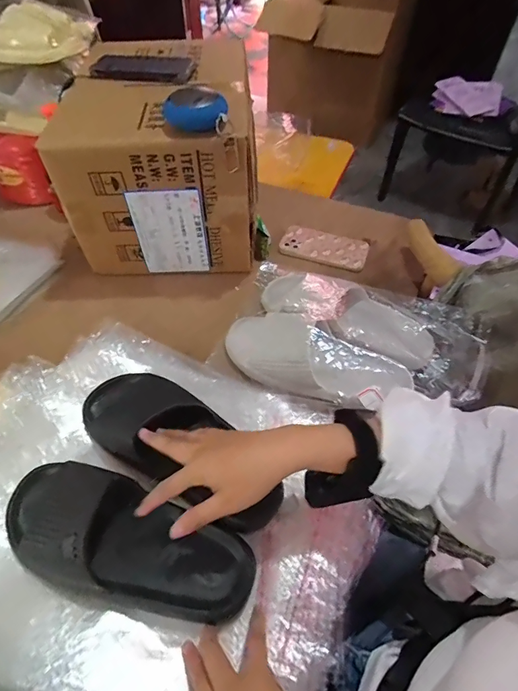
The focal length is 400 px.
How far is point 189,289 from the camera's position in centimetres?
70.7

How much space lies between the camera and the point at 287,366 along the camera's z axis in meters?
0.546

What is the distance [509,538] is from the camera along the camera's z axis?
35.3 cm

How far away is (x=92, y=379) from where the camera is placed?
1.746 feet

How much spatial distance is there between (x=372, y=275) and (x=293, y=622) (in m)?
0.580

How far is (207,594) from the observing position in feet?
1.262

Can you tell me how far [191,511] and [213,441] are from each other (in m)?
0.063

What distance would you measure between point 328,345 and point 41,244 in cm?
57.4

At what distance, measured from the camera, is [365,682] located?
34.8cm

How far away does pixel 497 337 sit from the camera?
0.593 meters

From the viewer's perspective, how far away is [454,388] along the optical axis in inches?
18.65

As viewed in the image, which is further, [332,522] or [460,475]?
[332,522]

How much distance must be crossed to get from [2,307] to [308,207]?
58.3cm

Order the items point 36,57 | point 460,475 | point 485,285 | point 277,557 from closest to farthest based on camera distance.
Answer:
1. point 460,475
2. point 277,557
3. point 485,285
4. point 36,57

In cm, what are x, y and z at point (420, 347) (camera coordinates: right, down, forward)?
(21.5, 0.2, 53.4)

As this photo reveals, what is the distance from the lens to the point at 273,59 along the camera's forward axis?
72.54 inches

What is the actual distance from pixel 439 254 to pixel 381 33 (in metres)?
1.378

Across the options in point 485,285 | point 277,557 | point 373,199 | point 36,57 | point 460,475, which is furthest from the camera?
point 373,199

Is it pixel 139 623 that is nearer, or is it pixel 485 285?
pixel 139 623

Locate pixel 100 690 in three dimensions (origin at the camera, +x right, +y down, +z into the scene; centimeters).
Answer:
(-13.5, 29.5, 34.2)

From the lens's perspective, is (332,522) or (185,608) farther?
(332,522)

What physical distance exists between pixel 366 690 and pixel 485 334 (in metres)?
0.459

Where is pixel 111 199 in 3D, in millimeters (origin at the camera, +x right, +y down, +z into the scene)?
(-212, -211, 579)
